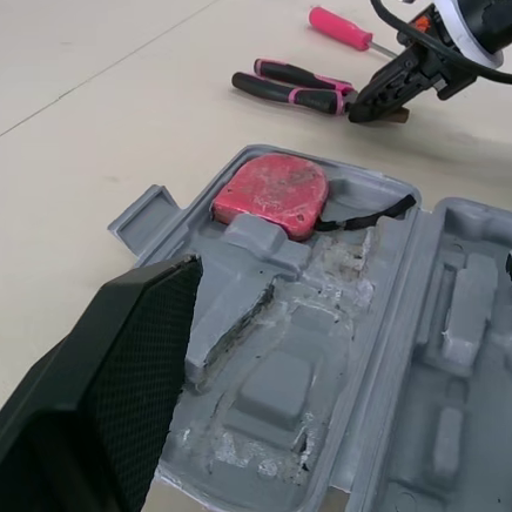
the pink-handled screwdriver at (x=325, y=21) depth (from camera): 51.7 cm
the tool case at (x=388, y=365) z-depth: 19.5 cm
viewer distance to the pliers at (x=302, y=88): 39.2 cm
